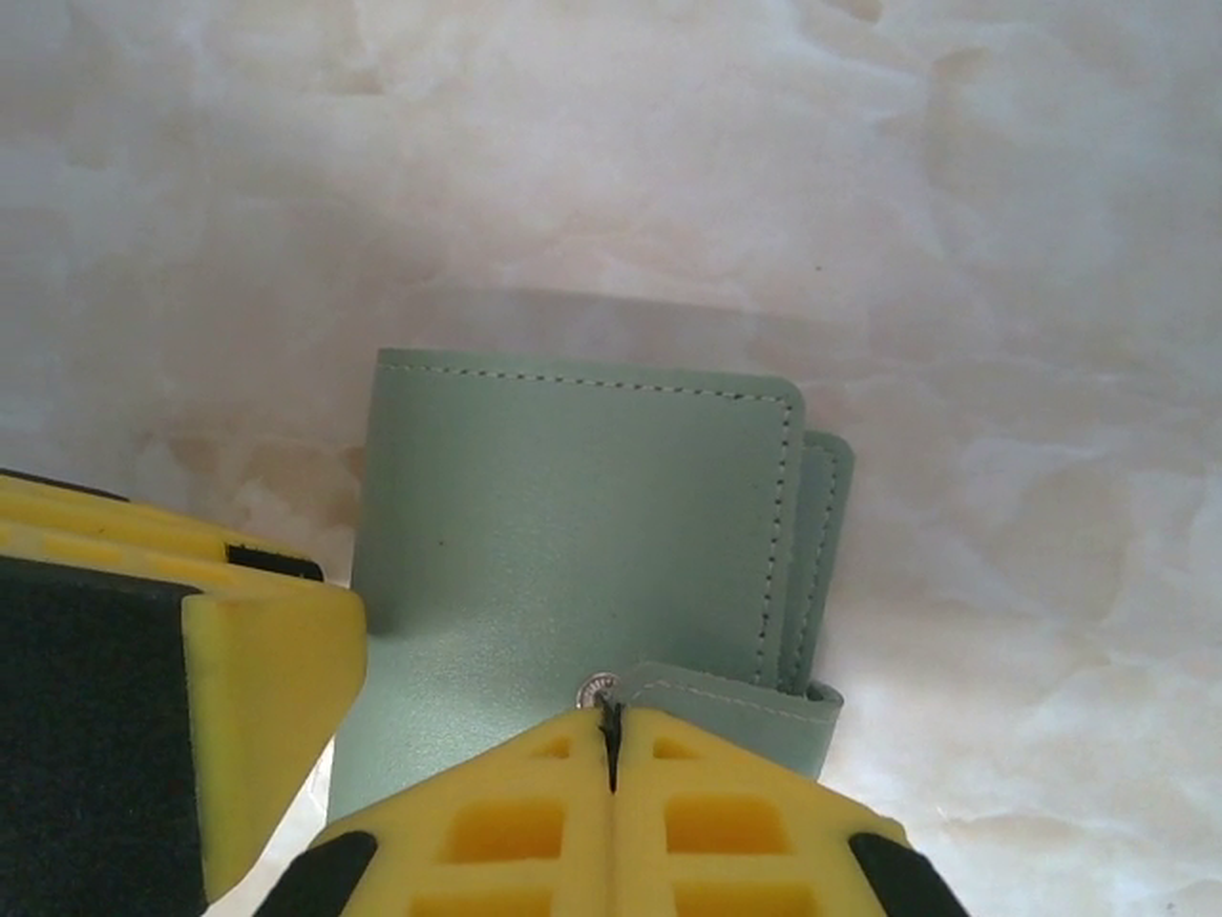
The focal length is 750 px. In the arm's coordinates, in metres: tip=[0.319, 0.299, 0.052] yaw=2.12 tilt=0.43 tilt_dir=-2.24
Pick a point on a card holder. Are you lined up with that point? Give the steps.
Card holder: at (575, 520)
Where the gripper would land: (637, 693)
Offset right in the picture ≈ -0.010 m
Offset up in the picture ≈ 0.026 m
Picture right, in the arm's axes = (cos(yaw), sin(yaw)) = (cos(2.12), sin(2.12)) = (-0.522, 0.853)
Picture up, in the arm's axes = (-sin(yaw), cos(yaw)) = (-0.853, -0.522)
Move = offset right × picture right + offset up × picture up = -0.010 × (-0.522, 0.853) + 0.026 × (-0.853, -0.522) = (-0.017, -0.022) m
Target = tip + move = (0.319, 0.299) + (-0.017, -0.022) = (0.302, 0.277) m
Length of the move = √((-0.017)² + (-0.022)²) = 0.028 m
Lined up (within 0.02 m)? 0.028 ≥ 0.02, so no
